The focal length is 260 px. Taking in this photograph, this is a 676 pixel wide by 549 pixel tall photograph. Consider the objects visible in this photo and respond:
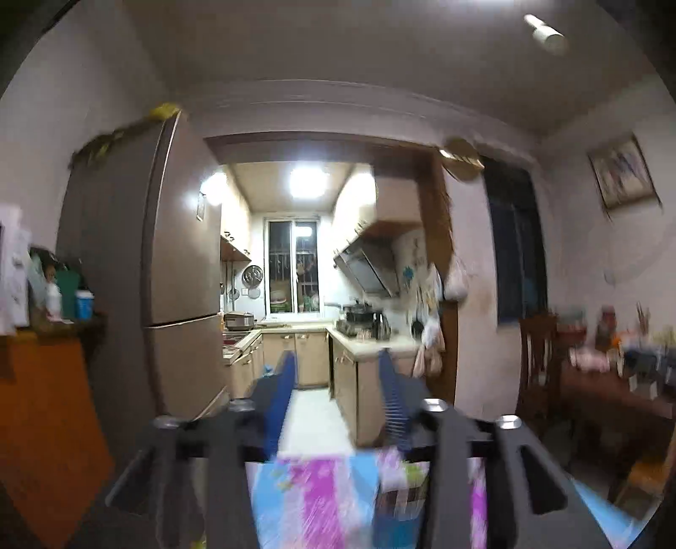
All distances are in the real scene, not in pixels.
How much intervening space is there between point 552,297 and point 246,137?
2711 millimetres

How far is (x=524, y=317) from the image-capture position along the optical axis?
5.556 feet

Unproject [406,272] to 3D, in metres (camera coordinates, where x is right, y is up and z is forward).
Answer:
(0.590, 0.131, 2.177)

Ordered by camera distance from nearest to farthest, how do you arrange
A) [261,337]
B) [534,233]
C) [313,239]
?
[534,233] → [261,337] → [313,239]

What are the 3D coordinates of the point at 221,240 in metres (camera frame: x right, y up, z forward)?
(-0.995, 0.403, 2.053)

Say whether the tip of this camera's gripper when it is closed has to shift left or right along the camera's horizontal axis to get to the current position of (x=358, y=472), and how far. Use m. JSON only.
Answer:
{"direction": "right", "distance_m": 0.055}

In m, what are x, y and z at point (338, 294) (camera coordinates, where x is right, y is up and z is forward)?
(0.012, -0.091, 3.575)

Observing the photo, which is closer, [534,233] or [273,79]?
[273,79]

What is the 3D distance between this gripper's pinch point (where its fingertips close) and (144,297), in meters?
0.718

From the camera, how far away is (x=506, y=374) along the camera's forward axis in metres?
1.549

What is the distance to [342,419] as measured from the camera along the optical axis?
7.316 ft

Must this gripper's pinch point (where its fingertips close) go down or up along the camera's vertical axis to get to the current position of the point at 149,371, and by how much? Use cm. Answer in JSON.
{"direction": "down", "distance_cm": 21.1}

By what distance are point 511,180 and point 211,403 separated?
2.633 m

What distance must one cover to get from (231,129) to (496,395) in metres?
2.542

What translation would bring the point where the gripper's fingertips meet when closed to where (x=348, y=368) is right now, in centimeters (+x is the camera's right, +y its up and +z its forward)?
(8.3, -57.3, 176.0)

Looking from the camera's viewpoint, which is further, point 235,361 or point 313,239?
point 313,239

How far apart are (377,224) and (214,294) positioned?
49.05 inches

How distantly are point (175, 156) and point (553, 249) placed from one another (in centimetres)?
273.1

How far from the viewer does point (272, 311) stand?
11.580ft

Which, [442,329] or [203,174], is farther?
[442,329]

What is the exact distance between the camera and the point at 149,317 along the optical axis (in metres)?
0.594

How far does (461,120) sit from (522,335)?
67.12 inches

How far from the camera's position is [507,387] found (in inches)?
60.98

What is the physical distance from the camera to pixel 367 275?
2.656 m

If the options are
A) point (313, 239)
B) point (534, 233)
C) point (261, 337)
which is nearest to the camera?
point (534, 233)

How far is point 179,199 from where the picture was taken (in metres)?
0.725

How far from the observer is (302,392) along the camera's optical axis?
2955mm
